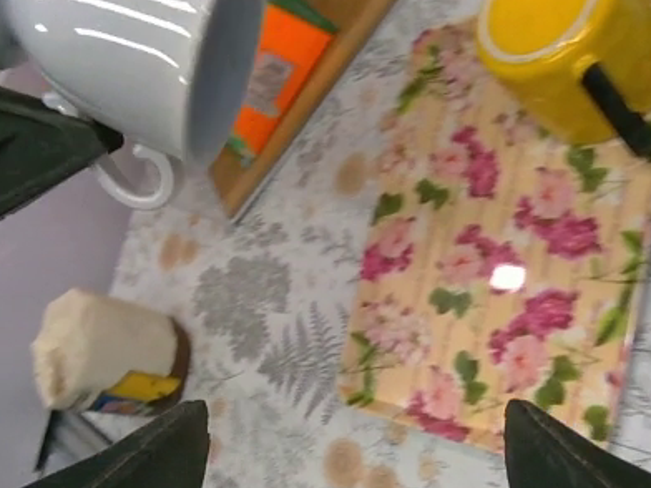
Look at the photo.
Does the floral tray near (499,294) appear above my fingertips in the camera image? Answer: Yes.
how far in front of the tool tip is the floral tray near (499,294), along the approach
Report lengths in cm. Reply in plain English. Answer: The remaining forward travel before the fingers are even with the floral tray near (499,294) is 20.9 centimetres.
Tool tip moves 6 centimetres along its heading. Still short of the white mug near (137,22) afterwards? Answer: Yes.
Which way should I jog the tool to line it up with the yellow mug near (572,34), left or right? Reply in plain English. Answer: Relative to the gripper, the yellow mug near (572,34) is on the right.
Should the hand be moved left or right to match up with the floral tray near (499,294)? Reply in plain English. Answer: To grasp the floral tray near (499,294), the jaws have to slide right.
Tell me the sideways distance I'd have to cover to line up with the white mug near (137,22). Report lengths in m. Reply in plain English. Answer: The off-center distance of the white mug near (137,22) from the gripper centerline is 0.075 metres left.
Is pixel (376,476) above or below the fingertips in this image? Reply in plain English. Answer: Pixel (376,476) appears below the fingertips in the image.
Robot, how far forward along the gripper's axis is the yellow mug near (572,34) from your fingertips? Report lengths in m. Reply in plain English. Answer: The remaining forward travel before the fingers are even with the yellow mug near (572,34) is 0.240 metres.
